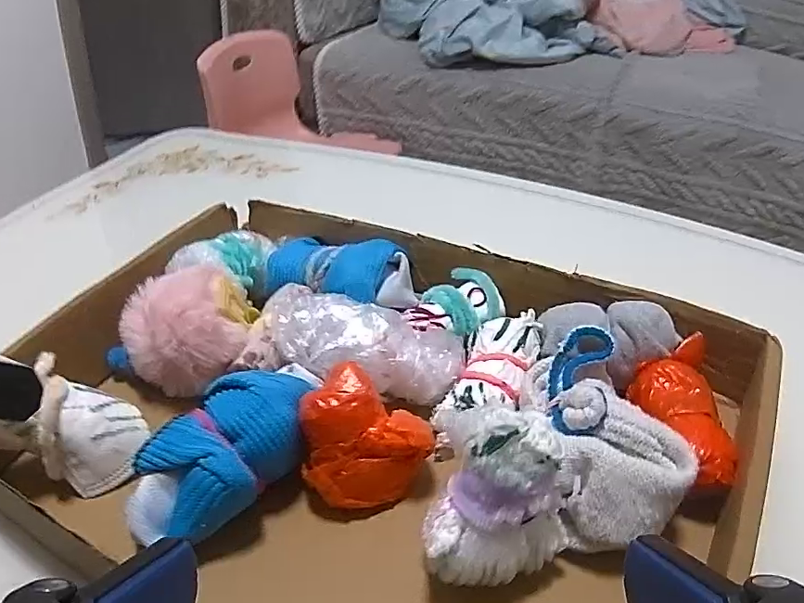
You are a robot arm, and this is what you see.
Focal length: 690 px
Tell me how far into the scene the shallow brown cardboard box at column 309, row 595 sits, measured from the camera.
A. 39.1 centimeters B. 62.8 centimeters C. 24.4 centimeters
C
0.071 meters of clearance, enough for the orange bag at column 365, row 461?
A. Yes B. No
A
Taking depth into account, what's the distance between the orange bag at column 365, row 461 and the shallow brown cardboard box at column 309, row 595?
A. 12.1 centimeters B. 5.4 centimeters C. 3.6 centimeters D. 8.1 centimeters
B
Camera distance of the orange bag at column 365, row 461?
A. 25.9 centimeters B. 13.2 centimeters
A
